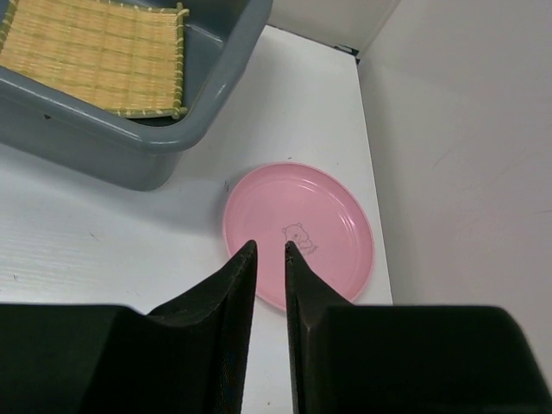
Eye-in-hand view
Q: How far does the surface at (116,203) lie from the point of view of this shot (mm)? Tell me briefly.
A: 370 mm or so.
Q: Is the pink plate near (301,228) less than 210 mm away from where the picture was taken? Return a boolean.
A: false
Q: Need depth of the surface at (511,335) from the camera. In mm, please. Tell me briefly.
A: 32 mm.
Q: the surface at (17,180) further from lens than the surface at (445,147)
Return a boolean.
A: false
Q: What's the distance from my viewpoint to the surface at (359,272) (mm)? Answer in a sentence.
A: That's 429 mm.
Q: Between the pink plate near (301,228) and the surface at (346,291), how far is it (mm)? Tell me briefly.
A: About 95 mm apart.
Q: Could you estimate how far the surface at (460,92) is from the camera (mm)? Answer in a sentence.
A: I'd say 432 mm.
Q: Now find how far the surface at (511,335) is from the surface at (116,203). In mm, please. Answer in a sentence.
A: I'd say 396 mm.
